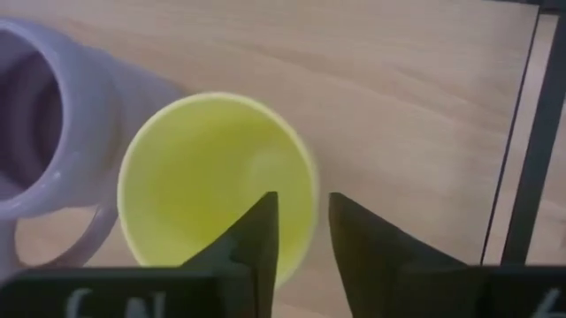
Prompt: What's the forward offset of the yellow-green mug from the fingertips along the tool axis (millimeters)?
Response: 37 mm

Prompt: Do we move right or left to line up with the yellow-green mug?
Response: left

